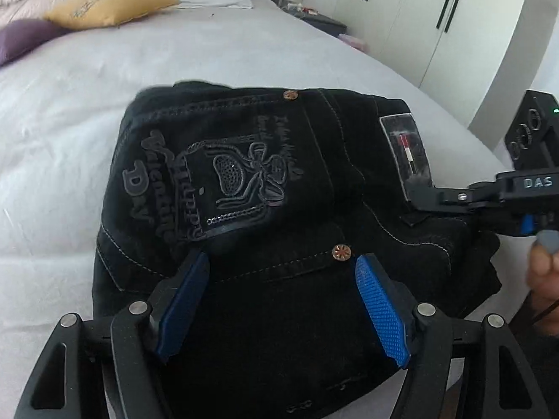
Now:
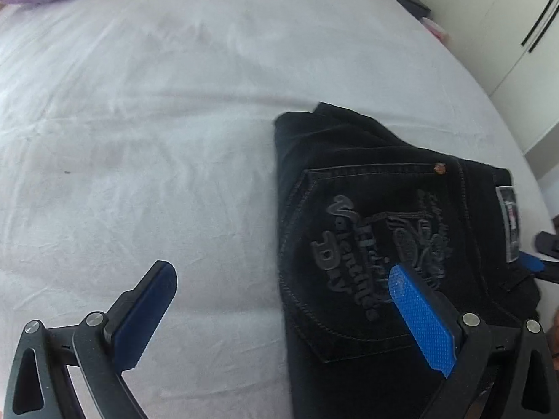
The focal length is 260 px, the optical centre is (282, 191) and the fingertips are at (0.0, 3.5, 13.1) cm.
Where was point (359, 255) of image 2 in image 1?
[171, 187]
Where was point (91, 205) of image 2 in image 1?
out of view
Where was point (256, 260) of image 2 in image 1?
[93, 206]
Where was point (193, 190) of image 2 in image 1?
[62, 168]
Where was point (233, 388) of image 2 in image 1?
[54, 321]
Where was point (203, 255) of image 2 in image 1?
[53, 208]
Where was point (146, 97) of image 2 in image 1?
[47, 119]
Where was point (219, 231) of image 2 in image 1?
[70, 190]
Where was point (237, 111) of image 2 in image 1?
[111, 114]
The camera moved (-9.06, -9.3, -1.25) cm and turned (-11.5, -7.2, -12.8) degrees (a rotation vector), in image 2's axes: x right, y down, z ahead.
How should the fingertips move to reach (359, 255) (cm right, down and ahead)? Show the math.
In image 1: (171, 187)
Lens distortion: small
With the camera's turn undone = (171, 187) rotated by (11.5, 7.2, 12.8) degrees = (214, 115)
Parallax in x = 214 - 359 = -145 px
Pixels from centre = 214 - 282 = -68 px
Depth = (focal length * move right - pixels from centre * move ahead) / parallax = (260 * (-9.06) - (-68) * (-1.25)) / (-145) = (-2355.6 - 85) / (-145) = -2440.6 / (-145) = 16.8 cm
Right of the camera ≈ 5.3 cm
Down from the camera ≈ 4.4 cm
From the fingertips = (right, down, depth) - fingertips = (5.3, 4.4, 16.8) - (0.0, 3.5, 13.1) = (5.3, 0.9, 3.7) cm
Would closing now pinch that exact spot? no
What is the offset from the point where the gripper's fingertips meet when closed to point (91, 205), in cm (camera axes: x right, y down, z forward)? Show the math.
In image 1: out of view, so can't triangulate
Depth ≈ 16.0 cm
Right of the camera ≈ -14.7 cm
Down from the camera ≈ 1.1 cm
From the fingertips = (right, down, depth) - fingertips = (-14.7, 1.1, 16.0) - (0.0, 3.5, 13.1) = (-14.7, -2.4, 2.9) cm
Would closing now pinch that exact spot? no
